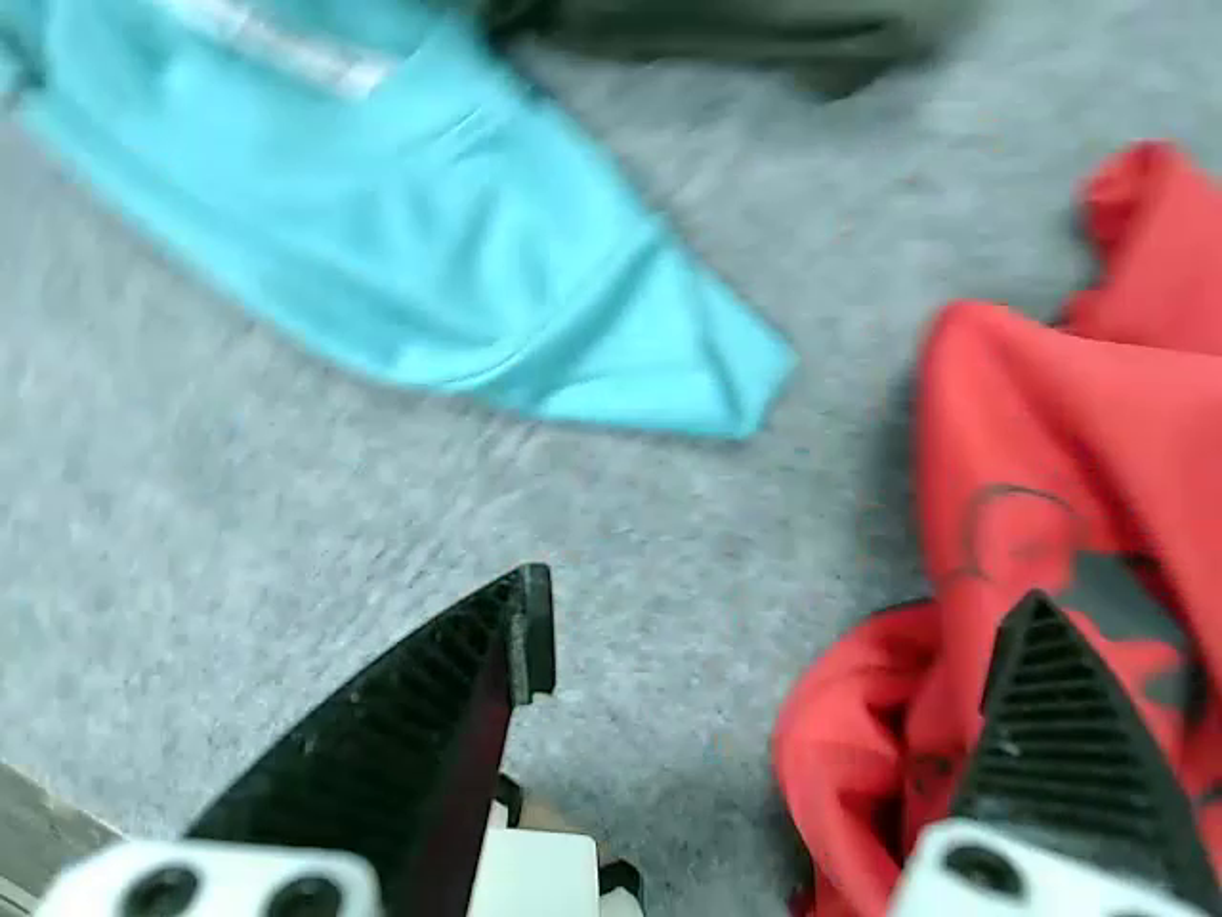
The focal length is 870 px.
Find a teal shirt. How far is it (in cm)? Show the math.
Pixel: (440, 247)
Edges: (288, 331), (495, 64)
Apparent span = √((495 − 288)² + (331 − 64)²) = 338 px
Real span ≈ 8.4 cm
Distance from the camera = focal length × real span / apparent span = 870 × 8.4 / 338 = 21.6 cm
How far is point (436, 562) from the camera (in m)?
0.258
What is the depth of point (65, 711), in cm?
26.7
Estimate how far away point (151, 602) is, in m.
0.260
